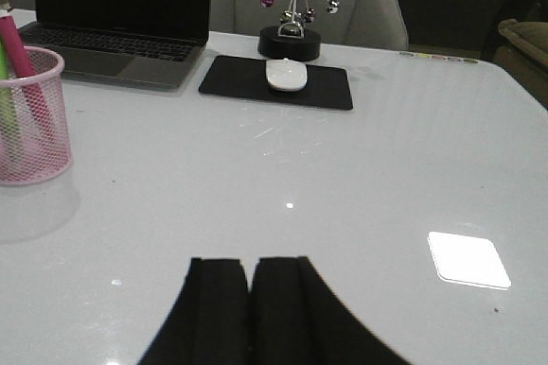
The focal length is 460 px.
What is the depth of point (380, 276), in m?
0.352
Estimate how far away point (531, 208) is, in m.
0.445
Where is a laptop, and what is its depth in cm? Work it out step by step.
Position in the image: (124, 15)
Edges: (36, 11), (208, 21)
Span in the image = √((208 - 36)² + (21 - 11)²) = 172 px
True span ≈ 29.6 cm
Depth = focal length · true span / span in the image = 460 · 29.6 / 172 = 79.2 cm
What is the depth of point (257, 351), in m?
0.085
